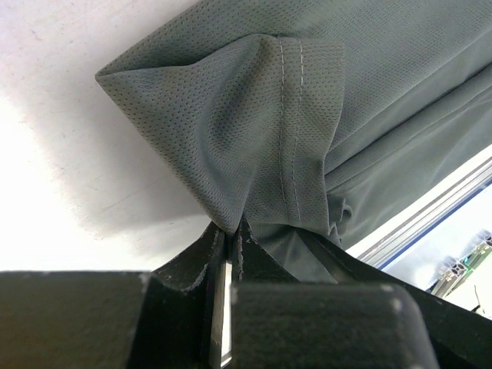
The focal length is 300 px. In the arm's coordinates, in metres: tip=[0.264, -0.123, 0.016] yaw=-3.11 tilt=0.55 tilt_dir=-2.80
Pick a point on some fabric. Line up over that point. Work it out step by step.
Fabric: at (313, 115)
Where the gripper would land: (224, 210)
Gap right in the picture ≈ 0.033 m
Gap up in the picture ≈ 0.054 m
Picture right, in the arm's axes = (cos(yaw), sin(yaw)) = (cos(-3.11), sin(-3.11)) = (-1.000, -0.032)
Picture up, in the arm's axes = (-sin(yaw), cos(yaw)) = (0.032, -1.000)
Move = gap right × picture right + gap up × picture up = 0.033 × (-1.000, -0.032) + 0.054 × (0.032, -1.000) = (-0.031, -0.055) m
Goal = tip + move = (0.264, -0.123) + (-0.031, -0.055) = (0.233, -0.178) m
Length of the move = √((-0.031)² + (-0.055)²) = 0.063 m
Already lined up (within 0.02 m)? 0.063 ≥ 0.02, so no
